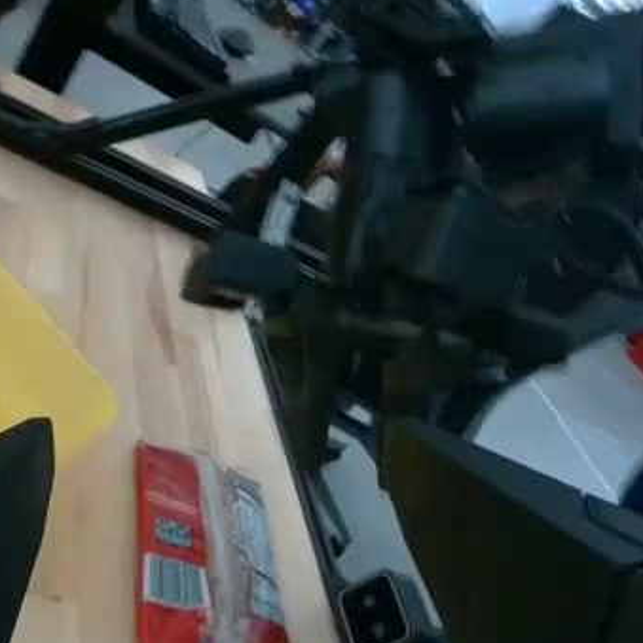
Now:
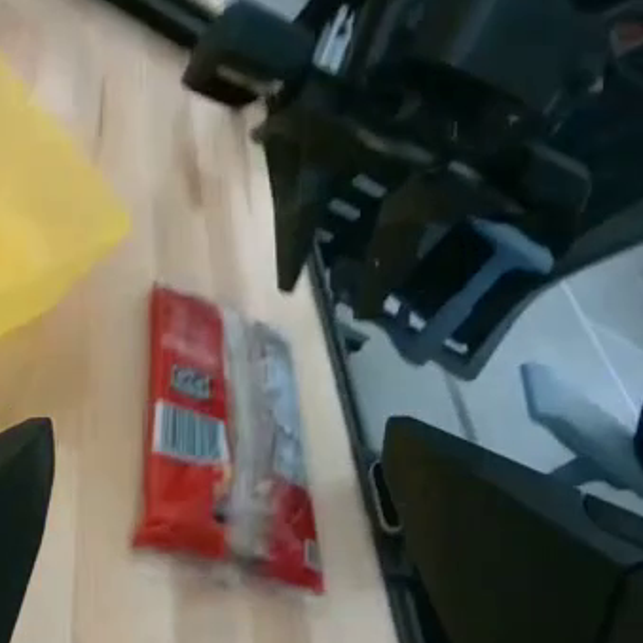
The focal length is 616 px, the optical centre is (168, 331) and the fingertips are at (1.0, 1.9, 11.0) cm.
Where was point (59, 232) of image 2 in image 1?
[55, 408]
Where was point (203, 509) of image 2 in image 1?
out of view
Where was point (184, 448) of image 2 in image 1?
[171, 596]
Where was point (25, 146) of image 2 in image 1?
[26, 337]
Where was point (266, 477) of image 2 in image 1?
[244, 616]
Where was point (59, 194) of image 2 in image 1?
[56, 377]
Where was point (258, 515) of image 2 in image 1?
out of view
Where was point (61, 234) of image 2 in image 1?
[57, 410]
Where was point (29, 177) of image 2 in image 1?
[29, 361]
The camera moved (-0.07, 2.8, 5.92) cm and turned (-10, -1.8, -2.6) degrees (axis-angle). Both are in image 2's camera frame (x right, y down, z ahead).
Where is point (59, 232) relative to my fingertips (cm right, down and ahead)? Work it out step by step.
Match in image 1: (55, 408)
Lens distortion: small
Corrected for the turn = (55, 408) rotated by (10, 1.8, 2.6) degrees = (75, 295)
Parallax in y = 295 - 232 = 63 px
Pixels from centre = 295 - 331 = -36 px
Depth = (focal length * move down - pixels from centre * move ahead) / parallax = (616 * 2.8 - (-36) * 5.92) / 63 = (1724.8 - (-213.12)) / 63 = 1937.92 / 63 = 30.8 cm
Right of the camera = (x - centre x) * depth / focal length = (59 - 168) * 30.8 / 616 = -5.5 cm
Down from the camera = (y - centre y) * depth / focal length = (232 - 331) * 30.8 / 616 = -5.0 cm
From the fingertips = (right, down, depth) - fingertips = (-5.5, -5.0, 30.8) - (1.0, 1.9, 11.0) = (-6.5, -6.9, 19.8) cm
Would closing now pinch that exact spot? no
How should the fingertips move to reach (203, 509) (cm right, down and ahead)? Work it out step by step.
Match in image 1: out of view, so can't triangulate
Depth by eye ≈ 27.5 cm
Right of the camera = (x - centre x) * depth / focal length = (203 - 168) * 27.5 / 616 = 1.6 cm
Down from the camera = (y - centre y) * depth / focal length = (509 - 331) * 27.5 / 616 = 7.9 cm
From the fingertips = (right, down, depth) - fingertips = (1.6, 7.9, 27.5) - (1.0, 1.9, 11.0) = (0.6, 6.0, 16.5) cm
Would closing now pinch that exact spot? no
